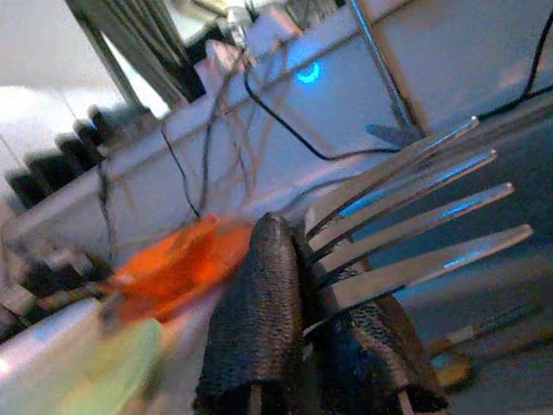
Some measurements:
<question>What's nearer the camera in this picture, the spot at (401, 312) or the spot at (206, 188)?</question>
<answer>the spot at (401, 312)</answer>
<question>how much deeper in the frame is the spot at (327, 131) than the spot at (344, 226)
In cm, please.</question>
<answer>46.3 cm</answer>
<question>Give me the depth of the spot at (527, 97). In cm, please.</question>
<answer>44.6 cm</answer>
